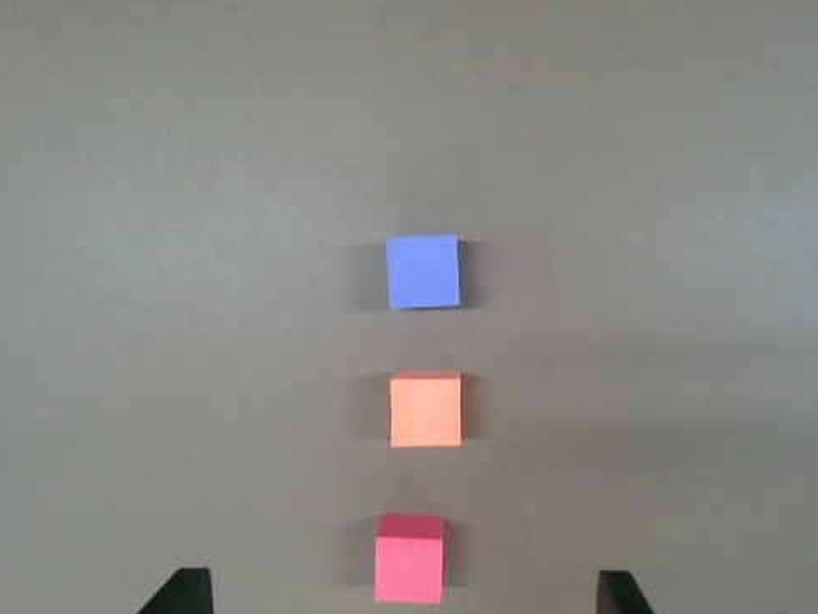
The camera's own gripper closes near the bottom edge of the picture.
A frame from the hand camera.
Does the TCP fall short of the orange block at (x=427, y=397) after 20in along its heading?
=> No
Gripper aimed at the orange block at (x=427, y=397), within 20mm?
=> Yes
